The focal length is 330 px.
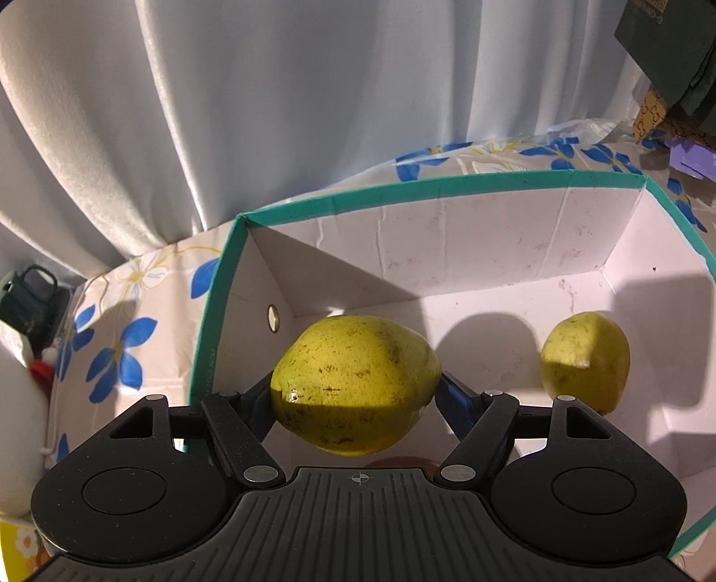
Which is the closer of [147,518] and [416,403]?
[147,518]

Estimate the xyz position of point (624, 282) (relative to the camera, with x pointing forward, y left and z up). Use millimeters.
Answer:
(217, -225, 11)

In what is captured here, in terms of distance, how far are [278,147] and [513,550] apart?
1.186 feet

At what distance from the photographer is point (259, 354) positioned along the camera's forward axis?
188 mm

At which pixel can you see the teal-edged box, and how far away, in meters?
(430,183), 0.177 meters

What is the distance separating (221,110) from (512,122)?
1.177ft

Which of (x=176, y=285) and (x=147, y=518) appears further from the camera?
(x=176, y=285)

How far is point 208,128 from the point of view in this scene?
263 millimetres

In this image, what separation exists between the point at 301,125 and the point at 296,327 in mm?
209

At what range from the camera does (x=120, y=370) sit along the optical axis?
0.846 ft

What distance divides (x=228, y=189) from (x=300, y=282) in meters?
0.175

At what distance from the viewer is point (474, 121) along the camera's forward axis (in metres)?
0.374

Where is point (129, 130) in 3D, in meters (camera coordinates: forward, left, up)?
(0.230, 0.214, 0.154)

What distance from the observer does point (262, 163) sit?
0.327 meters

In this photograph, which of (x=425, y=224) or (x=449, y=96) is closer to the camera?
(x=425, y=224)

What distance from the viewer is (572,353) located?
0.162 m

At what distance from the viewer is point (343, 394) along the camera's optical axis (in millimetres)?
105

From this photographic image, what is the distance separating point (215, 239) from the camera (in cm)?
34.3

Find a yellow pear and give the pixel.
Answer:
(355, 385)
